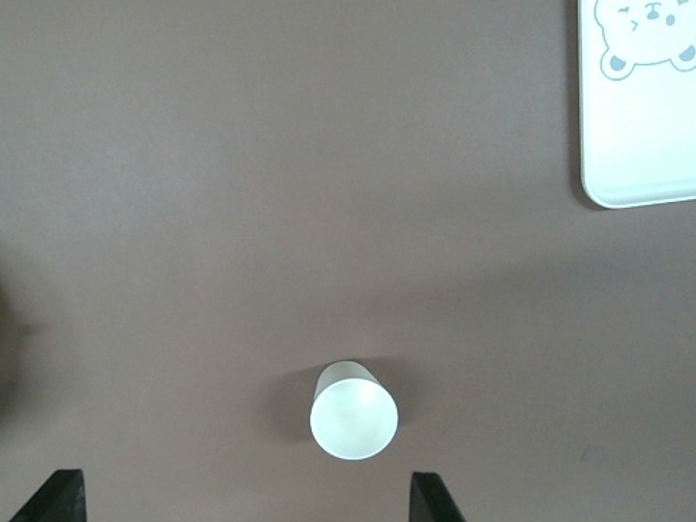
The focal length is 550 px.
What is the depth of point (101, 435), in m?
0.59
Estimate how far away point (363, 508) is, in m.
0.60
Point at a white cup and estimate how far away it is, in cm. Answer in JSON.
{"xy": [355, 414], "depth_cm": 47.8}
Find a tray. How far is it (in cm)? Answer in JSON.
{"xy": [655, 9], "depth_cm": 49.1}
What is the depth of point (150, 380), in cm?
57.2
